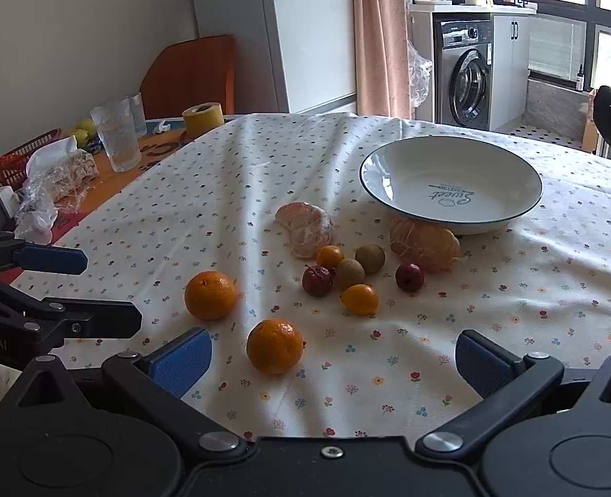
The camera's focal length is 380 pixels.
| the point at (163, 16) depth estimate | 49.7 in |
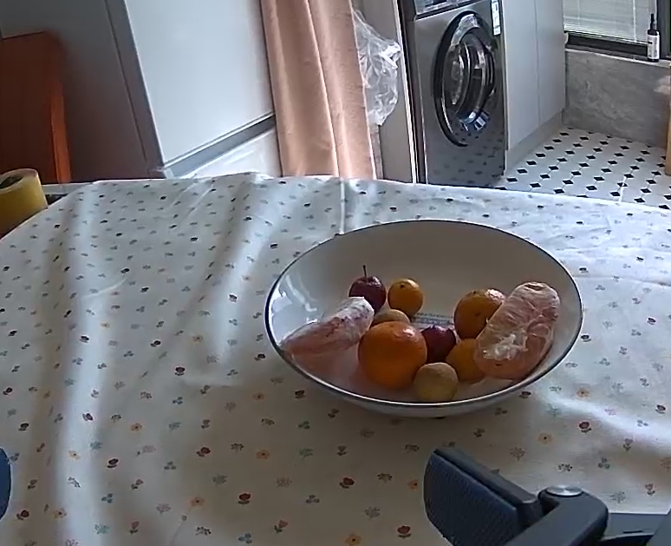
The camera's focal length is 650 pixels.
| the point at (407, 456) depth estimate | 14.0 in |
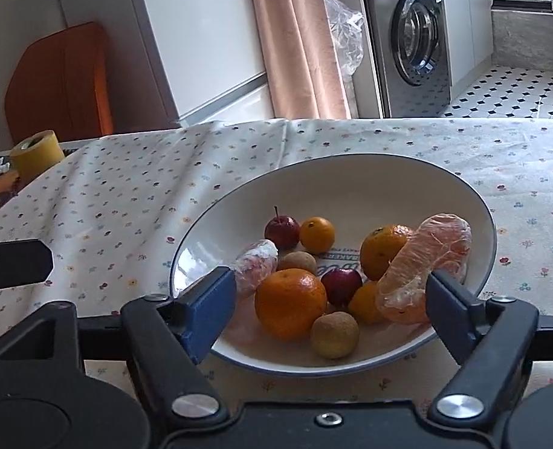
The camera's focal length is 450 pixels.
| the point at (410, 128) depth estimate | 18.2 in |
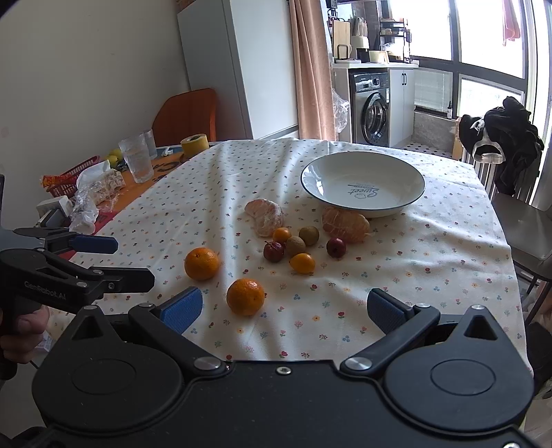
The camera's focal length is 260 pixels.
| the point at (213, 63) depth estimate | 43.1 in |
